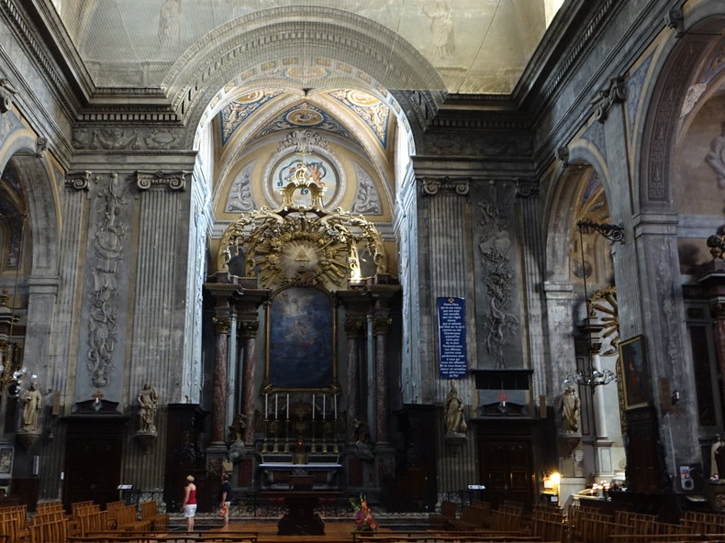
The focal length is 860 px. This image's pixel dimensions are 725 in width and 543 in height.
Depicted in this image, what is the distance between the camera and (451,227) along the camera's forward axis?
2102 centimetres

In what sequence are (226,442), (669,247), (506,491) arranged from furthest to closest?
(226,442)
(506,491)
(669,247)

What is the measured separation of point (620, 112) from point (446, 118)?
6724 millimetres

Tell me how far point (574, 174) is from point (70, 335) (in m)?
11.9

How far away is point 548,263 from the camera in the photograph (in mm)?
20527

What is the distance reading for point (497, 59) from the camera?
21563 millimetres

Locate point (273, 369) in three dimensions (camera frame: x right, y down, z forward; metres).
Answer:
(-2.78, 3.05, 27.13)

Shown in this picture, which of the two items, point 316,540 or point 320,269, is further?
point 320,269

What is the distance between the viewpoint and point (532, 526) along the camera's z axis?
1095cm

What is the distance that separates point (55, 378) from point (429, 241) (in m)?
9.20

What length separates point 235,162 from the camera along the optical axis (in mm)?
29545

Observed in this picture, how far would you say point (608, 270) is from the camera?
2233 centimetres

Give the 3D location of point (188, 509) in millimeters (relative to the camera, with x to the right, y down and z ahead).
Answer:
(-3068, 4188, 15337)

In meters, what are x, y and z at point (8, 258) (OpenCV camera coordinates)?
(-8.59, -0.32, 20.73)

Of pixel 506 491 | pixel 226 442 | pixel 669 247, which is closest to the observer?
pixel 669 247

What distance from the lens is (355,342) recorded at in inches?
1065

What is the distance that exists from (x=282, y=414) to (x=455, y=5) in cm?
1302

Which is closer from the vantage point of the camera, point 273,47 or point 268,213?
point 273,47

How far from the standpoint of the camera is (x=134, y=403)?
19321 millimetres

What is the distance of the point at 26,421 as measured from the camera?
59.9 ft

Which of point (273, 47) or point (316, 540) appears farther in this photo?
point (273, 47)

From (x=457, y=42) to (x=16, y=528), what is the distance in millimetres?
15806

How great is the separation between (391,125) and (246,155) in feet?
17.6
